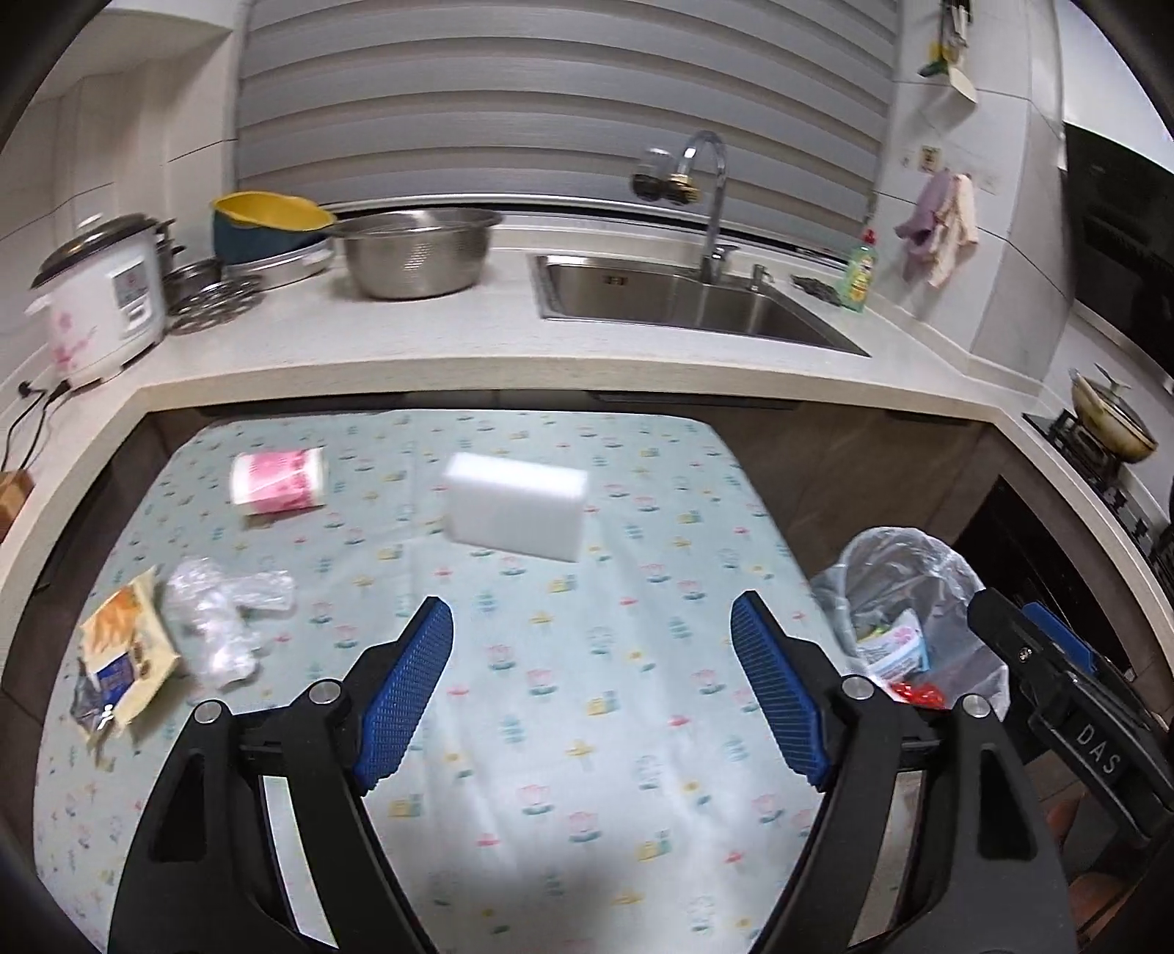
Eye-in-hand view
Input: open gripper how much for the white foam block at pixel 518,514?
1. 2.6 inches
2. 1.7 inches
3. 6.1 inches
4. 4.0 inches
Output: 4.
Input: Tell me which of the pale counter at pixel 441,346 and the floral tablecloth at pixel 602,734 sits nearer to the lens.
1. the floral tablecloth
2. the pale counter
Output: 1.
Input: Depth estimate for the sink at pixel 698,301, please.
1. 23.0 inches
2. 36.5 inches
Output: 2.
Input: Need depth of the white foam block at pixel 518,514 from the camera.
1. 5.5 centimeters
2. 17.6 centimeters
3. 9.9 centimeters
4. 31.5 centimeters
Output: 4.
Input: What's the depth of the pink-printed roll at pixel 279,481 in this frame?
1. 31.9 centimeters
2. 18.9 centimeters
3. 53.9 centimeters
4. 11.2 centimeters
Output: 1.
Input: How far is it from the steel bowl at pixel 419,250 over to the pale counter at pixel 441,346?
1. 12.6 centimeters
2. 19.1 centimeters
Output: 2.
